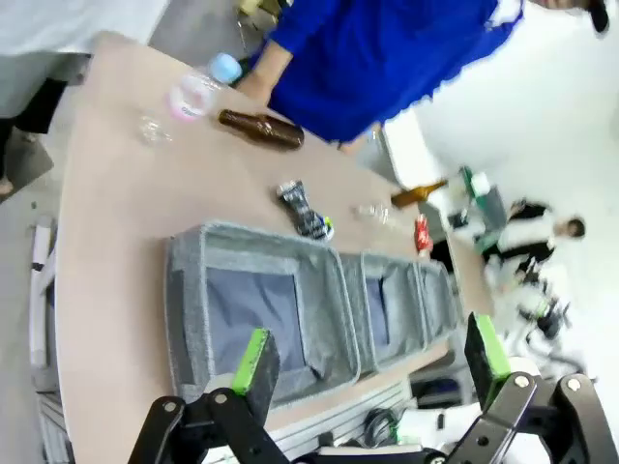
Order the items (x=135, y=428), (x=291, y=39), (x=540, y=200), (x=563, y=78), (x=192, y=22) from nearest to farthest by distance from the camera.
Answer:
(x=135, y=428), (x=291, y=39), (x=192, y=22), (x=563, y=78), (x=540, y=200)

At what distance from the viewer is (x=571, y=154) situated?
285.8 centimetres

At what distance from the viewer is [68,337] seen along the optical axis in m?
0.29

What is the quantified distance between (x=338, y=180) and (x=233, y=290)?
1.551 ft

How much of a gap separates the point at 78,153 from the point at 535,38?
3348mm

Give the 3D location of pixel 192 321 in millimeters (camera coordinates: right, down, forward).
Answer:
(-124, 89, 352)

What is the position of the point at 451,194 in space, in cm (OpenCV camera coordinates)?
(93.7, -28.1, 218.4)

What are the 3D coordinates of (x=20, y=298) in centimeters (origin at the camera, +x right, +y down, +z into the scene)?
(-96.0, 20.3, 87.1)

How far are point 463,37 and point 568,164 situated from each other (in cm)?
322.6

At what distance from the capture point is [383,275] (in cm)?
84.3

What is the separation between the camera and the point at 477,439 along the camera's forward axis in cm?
6.6

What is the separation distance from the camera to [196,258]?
1.176ft

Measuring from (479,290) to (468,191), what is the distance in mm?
707

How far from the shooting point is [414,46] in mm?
670

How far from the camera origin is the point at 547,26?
2.11 m

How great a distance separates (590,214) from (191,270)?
12.296ft

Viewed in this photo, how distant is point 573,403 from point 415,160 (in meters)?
1.59

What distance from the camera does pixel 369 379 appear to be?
0.71 m

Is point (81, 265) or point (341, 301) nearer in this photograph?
point (81, 265)

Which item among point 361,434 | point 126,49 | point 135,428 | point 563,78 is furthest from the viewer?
point 563,78

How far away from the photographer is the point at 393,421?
92.7 cm

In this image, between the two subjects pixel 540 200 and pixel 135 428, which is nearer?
pixel 135 428
